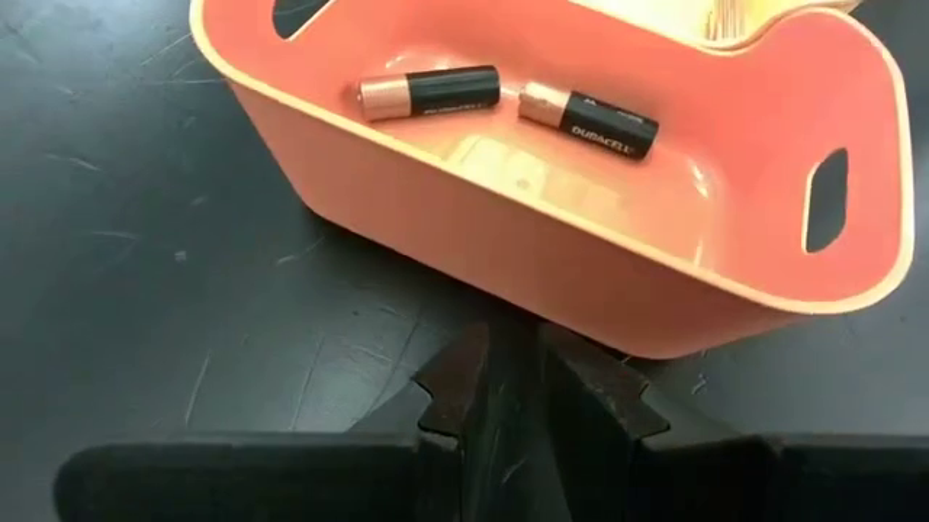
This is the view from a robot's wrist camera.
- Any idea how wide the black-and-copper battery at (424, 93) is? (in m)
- 0.015 m
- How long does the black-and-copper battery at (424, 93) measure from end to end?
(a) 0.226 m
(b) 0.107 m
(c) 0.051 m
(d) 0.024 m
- (c)
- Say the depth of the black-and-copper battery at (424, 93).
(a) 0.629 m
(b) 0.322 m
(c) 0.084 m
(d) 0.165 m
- (d)
